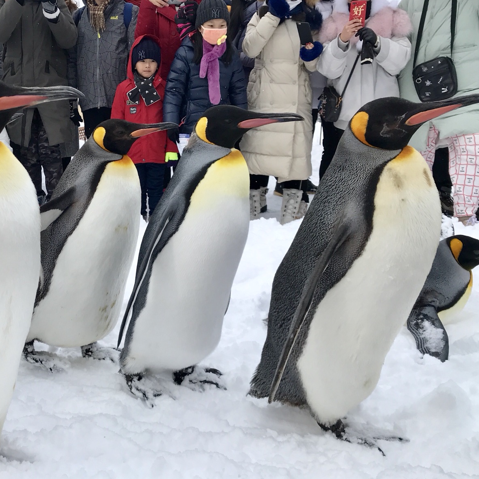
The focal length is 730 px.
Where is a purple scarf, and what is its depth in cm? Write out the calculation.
Pixel: (212, 68)
Edge pixels: (211, 44), (213, 103)
Size in the image = sqrt((213 - 211)**2 + (103 - 44)**2) = 59 px
Physical size ~ 34.7 cm
Depth = focal length * physical size / size in the image = 730 * 34.7 / 59 = 429.3 cm
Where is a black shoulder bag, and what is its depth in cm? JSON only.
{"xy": [436, 68], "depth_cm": 408.8}
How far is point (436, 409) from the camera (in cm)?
267.4
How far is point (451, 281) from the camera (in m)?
3.33
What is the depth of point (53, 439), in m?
2.47
